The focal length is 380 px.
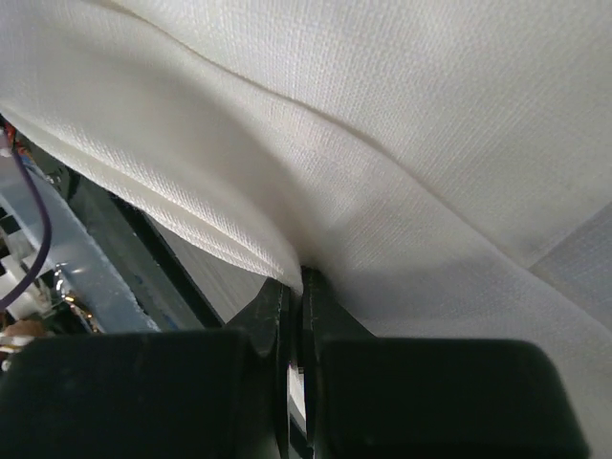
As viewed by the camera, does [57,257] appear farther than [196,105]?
Yes

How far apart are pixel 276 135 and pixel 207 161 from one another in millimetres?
26

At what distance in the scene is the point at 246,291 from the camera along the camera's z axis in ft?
0.67

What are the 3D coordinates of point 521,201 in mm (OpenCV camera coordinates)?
(46, -6, 80)

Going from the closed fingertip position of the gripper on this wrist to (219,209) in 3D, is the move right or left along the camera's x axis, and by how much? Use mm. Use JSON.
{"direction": "left", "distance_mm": 24}

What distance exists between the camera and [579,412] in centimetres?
9.8

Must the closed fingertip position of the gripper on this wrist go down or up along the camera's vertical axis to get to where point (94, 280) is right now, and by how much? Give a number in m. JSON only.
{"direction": "down", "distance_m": 0.043}

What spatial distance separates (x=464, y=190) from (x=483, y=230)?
0.01 metres

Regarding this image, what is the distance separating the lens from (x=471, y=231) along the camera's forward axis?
0.09 meters

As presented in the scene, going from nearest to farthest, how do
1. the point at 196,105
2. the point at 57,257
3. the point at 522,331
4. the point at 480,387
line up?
the point at 480,387
the point at 522,331
the point at 196,105
the point at 57,257

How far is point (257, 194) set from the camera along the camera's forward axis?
0.395 feet

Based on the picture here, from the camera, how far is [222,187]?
0.12m

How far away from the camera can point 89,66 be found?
0.11 metres

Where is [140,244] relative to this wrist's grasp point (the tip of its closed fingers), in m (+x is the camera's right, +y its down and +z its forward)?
(-0.120, -0.007, 0.124)

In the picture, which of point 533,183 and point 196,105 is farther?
point 196,105

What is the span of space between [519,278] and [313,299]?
5.1 cm

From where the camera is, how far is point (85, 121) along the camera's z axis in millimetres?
111

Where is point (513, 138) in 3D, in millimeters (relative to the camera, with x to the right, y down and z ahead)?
(41, -18, 74)

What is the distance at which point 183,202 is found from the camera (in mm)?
115

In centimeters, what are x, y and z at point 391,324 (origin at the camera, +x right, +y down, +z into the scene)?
(2.8, 3.2, 12.5)

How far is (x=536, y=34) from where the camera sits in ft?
0.21

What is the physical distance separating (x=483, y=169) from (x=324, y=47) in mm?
44

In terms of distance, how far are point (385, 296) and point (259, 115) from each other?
0.07 metres

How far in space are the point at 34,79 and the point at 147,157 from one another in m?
0.04

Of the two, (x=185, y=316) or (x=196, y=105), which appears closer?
(x=196, y=105)

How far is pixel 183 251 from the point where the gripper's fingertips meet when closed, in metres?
0.11

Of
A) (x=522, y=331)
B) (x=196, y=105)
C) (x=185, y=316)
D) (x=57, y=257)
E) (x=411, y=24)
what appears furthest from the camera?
(x=57, y=257)
